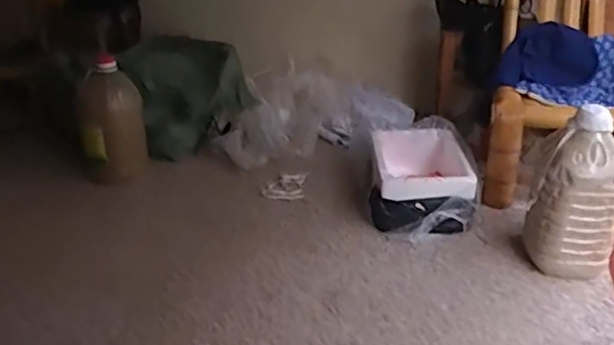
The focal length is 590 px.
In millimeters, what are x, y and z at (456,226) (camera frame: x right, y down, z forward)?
(385, 136, 1565)

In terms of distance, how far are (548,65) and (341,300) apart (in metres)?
0.969

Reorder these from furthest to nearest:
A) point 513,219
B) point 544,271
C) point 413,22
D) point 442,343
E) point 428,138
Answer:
point 413,22, point 428,138, point 513,219, point 544,271, point 442,343

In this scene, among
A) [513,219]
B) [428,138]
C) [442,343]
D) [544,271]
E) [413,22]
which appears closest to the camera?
[442,343]

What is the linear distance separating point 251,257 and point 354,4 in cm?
124.5

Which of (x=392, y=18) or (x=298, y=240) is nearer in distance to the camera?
(x=298, y=240)

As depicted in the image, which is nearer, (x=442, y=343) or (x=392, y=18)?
(x=442, y=343)

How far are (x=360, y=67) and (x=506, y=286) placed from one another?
1216 millimetres

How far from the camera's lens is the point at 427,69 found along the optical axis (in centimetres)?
229.3

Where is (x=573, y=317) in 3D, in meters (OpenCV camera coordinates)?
(0.568, 0.306, 1.319)

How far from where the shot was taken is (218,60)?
1.868 meters

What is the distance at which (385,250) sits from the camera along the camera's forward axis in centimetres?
152.1

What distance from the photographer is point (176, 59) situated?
187.0 cm

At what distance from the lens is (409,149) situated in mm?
1792

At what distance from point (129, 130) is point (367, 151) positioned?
2.267 feet

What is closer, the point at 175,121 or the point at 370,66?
the point at 175,121

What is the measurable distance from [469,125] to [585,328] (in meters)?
0.904

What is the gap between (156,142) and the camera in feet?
5.792

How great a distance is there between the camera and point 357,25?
7.605ft

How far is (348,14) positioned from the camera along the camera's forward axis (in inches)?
90.71

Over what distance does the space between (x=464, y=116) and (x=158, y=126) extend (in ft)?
3.267

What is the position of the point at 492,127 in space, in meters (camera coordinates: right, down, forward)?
(0.499, -0.123, 1.613)

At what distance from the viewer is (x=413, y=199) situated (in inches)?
61.40
